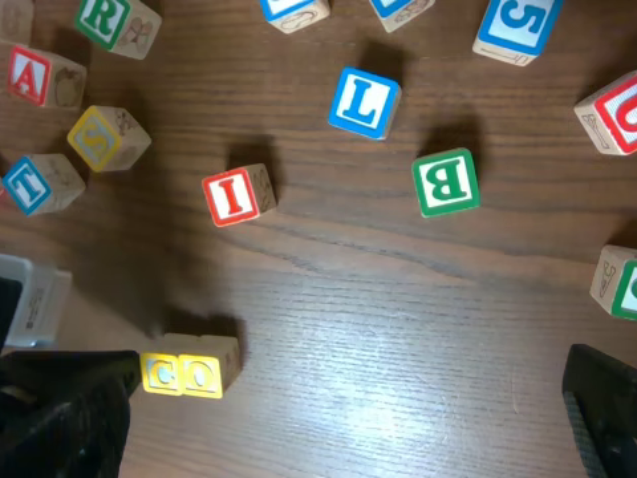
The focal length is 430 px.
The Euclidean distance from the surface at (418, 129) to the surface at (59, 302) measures 21.2 centimetres.
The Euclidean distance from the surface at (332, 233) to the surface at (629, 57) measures 18.2 centimetres.
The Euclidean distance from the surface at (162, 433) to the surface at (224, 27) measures 30.3 centimetres.
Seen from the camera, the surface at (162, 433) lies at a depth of 34.5 centimetres.
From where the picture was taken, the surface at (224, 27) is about 26.0 centimetres away.
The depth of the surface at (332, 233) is 27.1 centimetres.
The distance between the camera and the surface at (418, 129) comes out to 24.4 centimetres.
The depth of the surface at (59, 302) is 21.9 centimetres.
